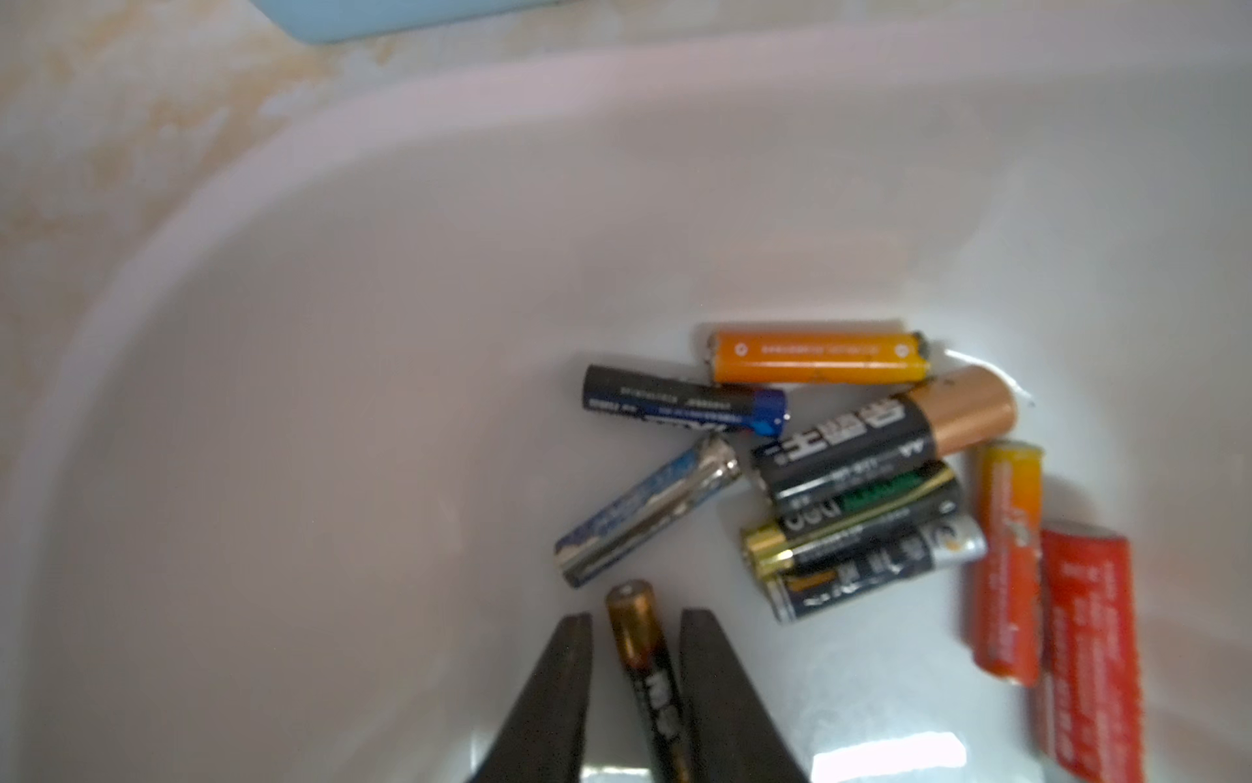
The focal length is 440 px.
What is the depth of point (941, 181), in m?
0.10
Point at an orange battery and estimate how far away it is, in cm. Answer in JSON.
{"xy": [1011, 493], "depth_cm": 8.8}
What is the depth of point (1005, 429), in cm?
8.7
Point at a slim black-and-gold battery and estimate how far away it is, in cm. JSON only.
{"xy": [632, 601], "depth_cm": 9.5}
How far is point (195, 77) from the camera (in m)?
0.12
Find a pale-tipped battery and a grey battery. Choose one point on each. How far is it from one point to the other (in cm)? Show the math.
Pale-tipped battery: pixel (701, 468), depth ≈ 9.3 cm
Grey battery: pixel (945, 542), depth ≈ 8.9 cm
Offset in the image plane ≈ 5.1 cm
Depth offset = 9.3 - 8.9 = 0.4 cm
Distance = sqrt(offset in the image plane^2 + depth offset^2) = sqrt(5.1^2 + 0.4^2) = 5.1 cm
